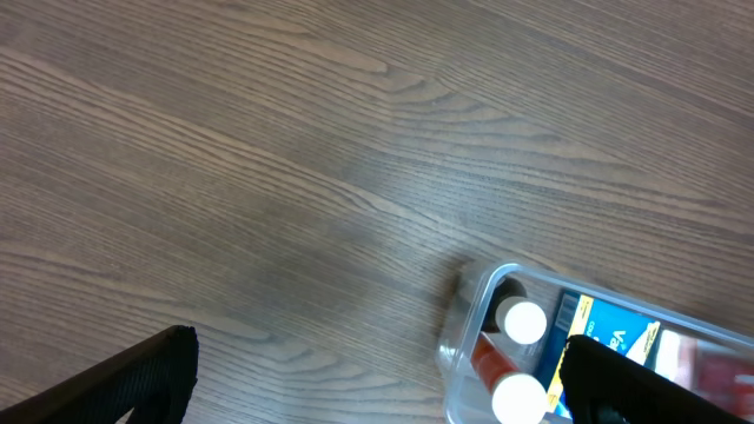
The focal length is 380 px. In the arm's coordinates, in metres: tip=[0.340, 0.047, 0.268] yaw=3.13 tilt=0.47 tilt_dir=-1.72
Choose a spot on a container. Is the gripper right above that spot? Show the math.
Container: at (467, 395)
Spot straight below the gripper: (357, 251)
Gap right in the image: about 0.108 m
Gap up in the image: about -0.141 m
Image right, in the arm's axes = (cos(yaw), sin(yaw)) = (cos(3.13), sin(3.13)) = (-1.000, 0.012)
Image up, in the arm's axes = (-sin(yaw), cos(yaw)) = (-0.012, -1.000)
Move = gap right * image right + gap up * image up = 0.108 * (-1.000, 0.012) + (-0.141) * (-0.012, -1.000) = (-0.106, 0.142) m
Target = tip + move = (0.340, 0.047) + (-0.106, 0.142) = (0.234, 0.189) m
Distance to move = sqrt((-0.106)^2 + 0.142^2) = 0.177 m
Lined up (within 0.02 m)? 0.177 >= 0.02, so no
